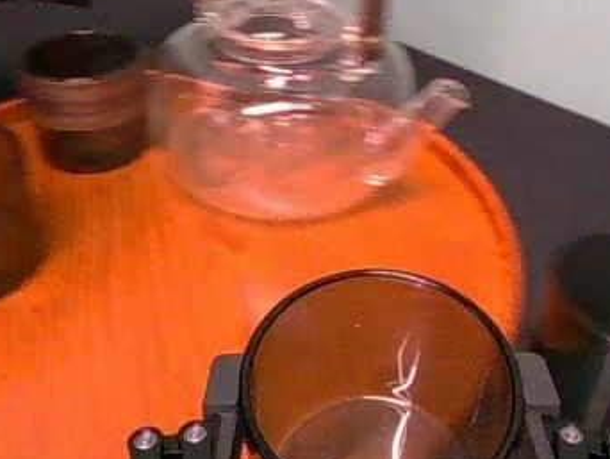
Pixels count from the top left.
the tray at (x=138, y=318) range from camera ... 32 cm
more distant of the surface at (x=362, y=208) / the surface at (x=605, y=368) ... The surface at (x=362, y=208)
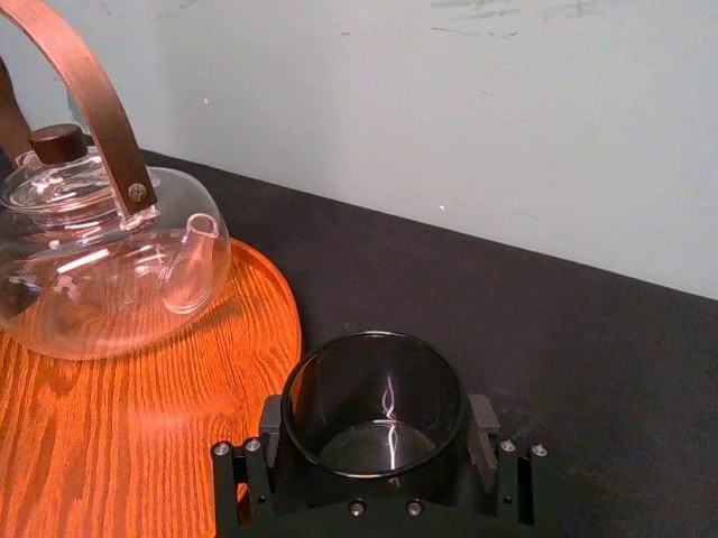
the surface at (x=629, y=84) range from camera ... 25 cm
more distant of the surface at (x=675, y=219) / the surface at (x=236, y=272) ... The surface at (x=236, y=272)
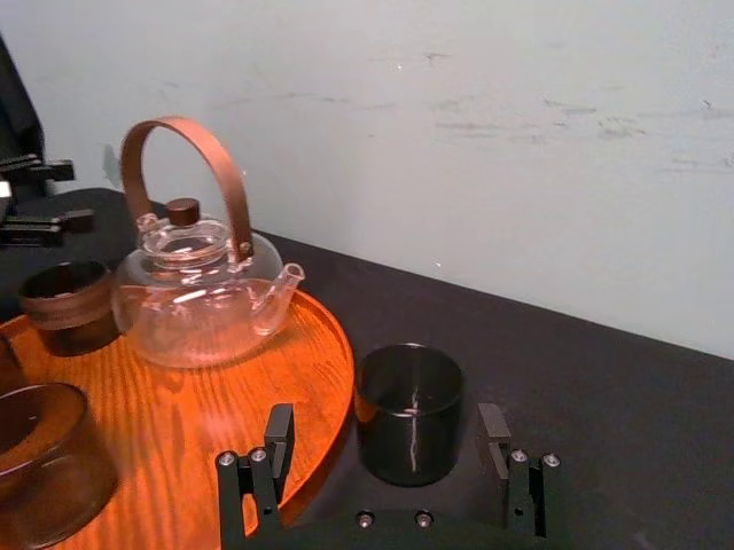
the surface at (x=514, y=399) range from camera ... 33 cm
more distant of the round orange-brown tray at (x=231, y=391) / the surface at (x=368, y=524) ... The round orange-brown tray at (x=231, y=391)
